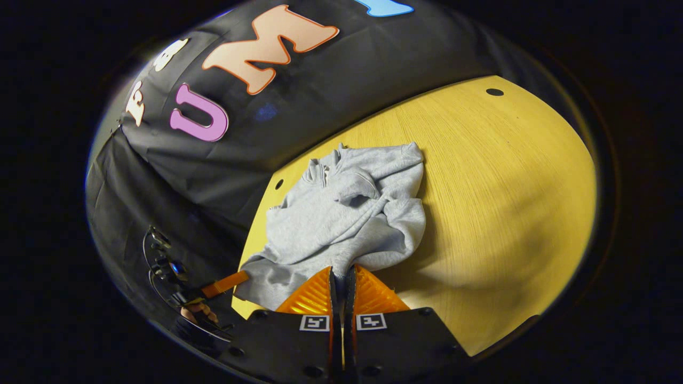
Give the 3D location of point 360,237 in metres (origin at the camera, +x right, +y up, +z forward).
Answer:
(0.018, -0.045, 0.163)

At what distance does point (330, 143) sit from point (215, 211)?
716 mm

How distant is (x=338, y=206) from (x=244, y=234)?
2.700 feet

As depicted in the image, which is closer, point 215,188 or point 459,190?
point 459,190

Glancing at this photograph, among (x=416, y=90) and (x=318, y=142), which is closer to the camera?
(x=416, y=90)

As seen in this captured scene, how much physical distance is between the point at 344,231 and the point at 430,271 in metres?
0.154

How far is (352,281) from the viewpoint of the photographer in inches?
4.25

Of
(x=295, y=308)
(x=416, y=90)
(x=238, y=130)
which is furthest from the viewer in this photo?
(x=238, y=130)

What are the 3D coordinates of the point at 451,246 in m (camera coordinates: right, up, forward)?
(0.146, -0.076, 0.187)

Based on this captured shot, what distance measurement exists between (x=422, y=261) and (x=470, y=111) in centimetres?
38.4

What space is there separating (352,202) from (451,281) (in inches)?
8.48

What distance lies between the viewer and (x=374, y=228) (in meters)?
0.179

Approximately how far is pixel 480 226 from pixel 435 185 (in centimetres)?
11.1

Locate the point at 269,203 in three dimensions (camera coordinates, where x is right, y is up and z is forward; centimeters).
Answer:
(-29.5, -3.2, 64.2)

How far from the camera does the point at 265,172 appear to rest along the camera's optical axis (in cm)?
71.4

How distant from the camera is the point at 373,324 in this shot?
5.6 centimetres

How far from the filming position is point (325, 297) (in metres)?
0.087

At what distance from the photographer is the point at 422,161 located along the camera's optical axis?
0.981 feet

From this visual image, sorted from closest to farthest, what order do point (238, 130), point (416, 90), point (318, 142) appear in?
point (416, 90) < point (238, 130) < point (318, 142)

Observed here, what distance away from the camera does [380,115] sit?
1.628 ft

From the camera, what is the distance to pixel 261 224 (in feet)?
1.940

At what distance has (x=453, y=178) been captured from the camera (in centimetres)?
23.9

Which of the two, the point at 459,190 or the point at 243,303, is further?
the point at 243,303
